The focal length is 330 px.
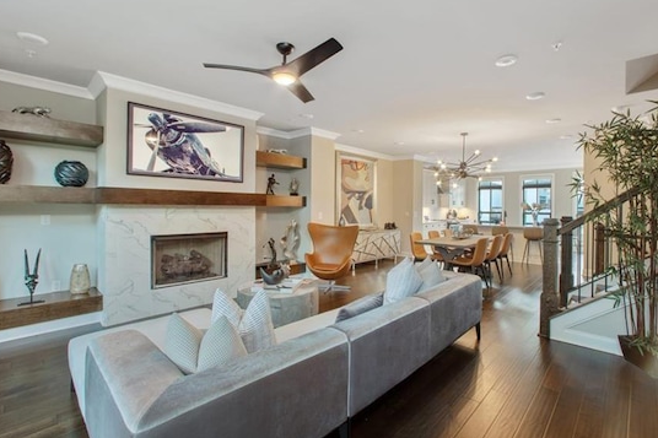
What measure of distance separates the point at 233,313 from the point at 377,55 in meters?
2.49

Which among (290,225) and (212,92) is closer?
(212,92)

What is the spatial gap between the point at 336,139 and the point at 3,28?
474cm

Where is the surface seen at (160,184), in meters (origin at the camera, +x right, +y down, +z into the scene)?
(-2.06, -0.42, 4.12)

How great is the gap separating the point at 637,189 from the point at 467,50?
68.6 inches

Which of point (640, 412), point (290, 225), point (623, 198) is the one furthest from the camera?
point (290, 225)

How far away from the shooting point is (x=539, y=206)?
996cm

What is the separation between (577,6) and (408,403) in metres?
2.92

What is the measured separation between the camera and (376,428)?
6.38 feet

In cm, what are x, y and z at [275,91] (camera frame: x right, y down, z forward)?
(-63, -153, 395)

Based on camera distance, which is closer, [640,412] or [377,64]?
[640,412]

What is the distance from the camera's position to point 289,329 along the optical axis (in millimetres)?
2490

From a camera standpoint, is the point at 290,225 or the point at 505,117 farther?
the point at 290,225

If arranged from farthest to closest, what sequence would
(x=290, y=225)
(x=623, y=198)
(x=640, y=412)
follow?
(x=290, y=225) > (x=623, y=198) > (x=640, y=412)

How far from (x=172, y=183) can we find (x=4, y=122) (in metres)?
1.54

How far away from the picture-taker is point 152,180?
4066 millimetres

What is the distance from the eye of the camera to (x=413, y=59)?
3.00 meters

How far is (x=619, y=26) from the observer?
2365 millimetres

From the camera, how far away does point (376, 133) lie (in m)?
5.98

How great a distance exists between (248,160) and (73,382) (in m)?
3.27

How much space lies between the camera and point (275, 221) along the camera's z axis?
6.10 metres

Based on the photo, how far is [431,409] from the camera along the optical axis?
6.91 ft

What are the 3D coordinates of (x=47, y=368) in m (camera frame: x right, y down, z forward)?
(-2.30, 1.23, 2.83)
